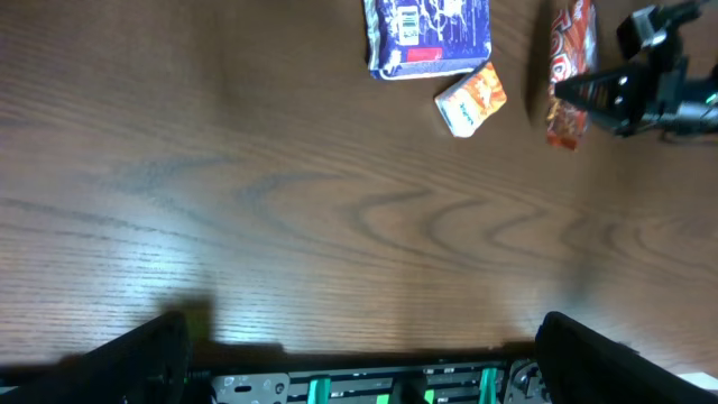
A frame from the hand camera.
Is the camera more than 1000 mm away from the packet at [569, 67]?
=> no
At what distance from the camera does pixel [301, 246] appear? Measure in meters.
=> roughly 0.380 m
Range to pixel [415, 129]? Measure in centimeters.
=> roughly 41.7 cm
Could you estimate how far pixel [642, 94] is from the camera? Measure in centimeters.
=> roughly 36.9 cm
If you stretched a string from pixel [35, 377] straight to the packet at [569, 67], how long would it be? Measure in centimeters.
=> roughly 61.4 cm
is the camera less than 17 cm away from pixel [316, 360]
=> no
